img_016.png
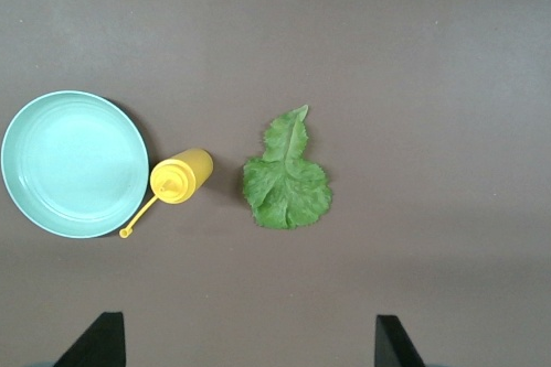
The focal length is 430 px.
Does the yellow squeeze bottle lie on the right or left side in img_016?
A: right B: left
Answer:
B
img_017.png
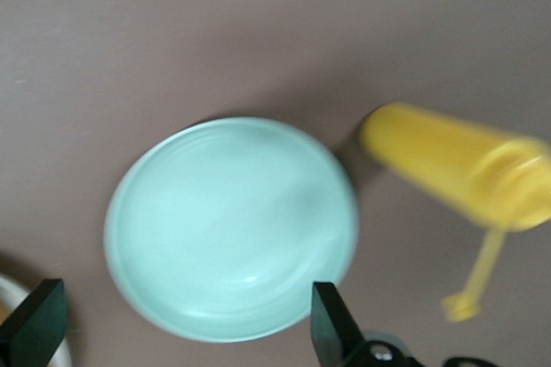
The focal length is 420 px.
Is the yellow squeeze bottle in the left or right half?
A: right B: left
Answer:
A
